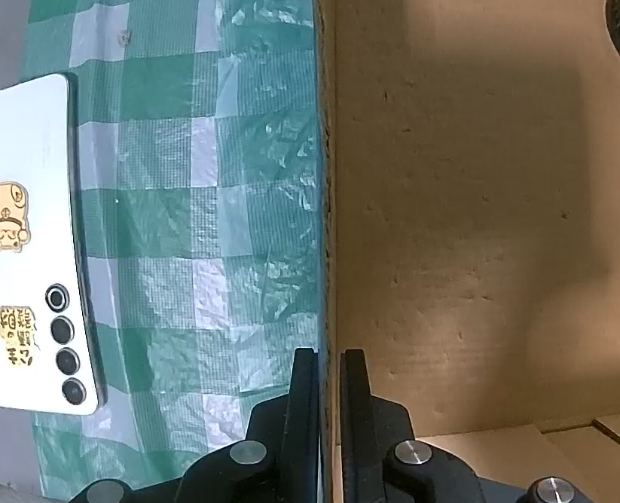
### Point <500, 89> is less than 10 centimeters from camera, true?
nope

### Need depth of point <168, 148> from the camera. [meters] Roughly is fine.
0.18

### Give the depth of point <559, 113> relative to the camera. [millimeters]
173

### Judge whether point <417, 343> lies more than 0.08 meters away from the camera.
yep

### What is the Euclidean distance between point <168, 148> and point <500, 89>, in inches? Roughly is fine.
6

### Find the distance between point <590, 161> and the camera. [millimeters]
173

